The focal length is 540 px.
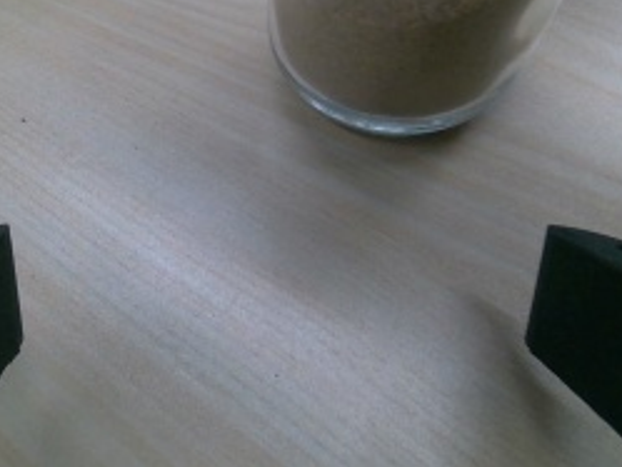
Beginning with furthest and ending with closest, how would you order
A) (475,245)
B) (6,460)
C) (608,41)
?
(608,41), (475,245), (6,460)

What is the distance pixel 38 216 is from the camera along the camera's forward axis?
8.8cm

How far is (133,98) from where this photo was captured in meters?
0.101

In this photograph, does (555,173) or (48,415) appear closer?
(48,415)

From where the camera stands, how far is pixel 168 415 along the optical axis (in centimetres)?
7.6

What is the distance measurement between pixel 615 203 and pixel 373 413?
54mm

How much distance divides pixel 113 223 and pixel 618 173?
8.6cm

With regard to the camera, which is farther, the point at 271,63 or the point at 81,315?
the point at 271,63

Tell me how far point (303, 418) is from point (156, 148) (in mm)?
53

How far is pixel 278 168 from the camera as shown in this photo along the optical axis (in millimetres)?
96

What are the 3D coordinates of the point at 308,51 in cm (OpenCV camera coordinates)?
(-0.1, -2.9, 8.6)

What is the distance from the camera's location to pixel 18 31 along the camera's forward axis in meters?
0.107

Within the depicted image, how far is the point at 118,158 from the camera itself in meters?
0.094

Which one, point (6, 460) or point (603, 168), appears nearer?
point (6, 460)

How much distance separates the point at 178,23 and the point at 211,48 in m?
0.010

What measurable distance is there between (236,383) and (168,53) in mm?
67

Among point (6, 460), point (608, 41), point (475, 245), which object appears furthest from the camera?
point (608, 41)

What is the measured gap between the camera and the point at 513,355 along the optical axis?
0.085 m

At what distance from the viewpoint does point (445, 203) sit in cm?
9.6

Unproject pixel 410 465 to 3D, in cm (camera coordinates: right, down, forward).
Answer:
(1.3, 3.1, 7.7)

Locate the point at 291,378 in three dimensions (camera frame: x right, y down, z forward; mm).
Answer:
(-3, 21, 80)

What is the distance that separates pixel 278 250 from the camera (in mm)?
89

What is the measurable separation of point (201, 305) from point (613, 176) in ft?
0.239
